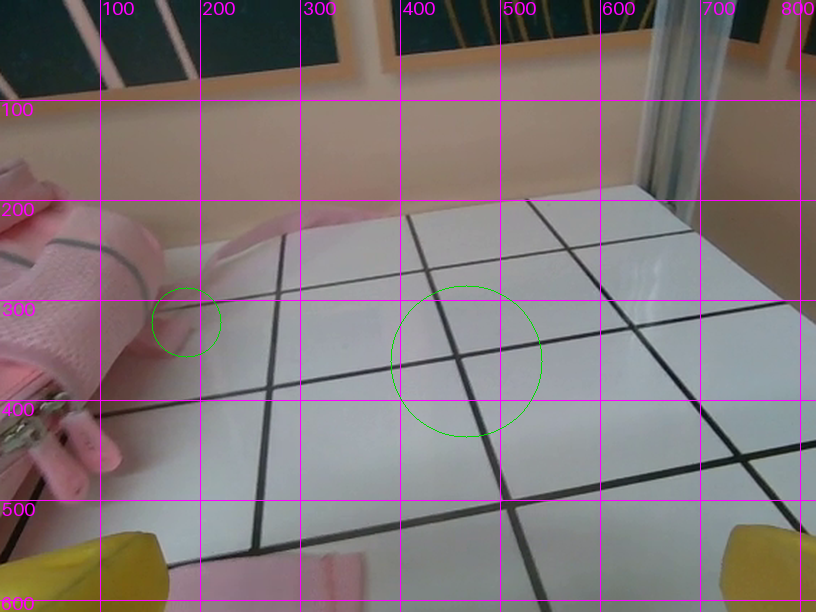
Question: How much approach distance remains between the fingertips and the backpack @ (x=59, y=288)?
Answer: ~0.152 meters

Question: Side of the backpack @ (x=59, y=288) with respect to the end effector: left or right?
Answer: left

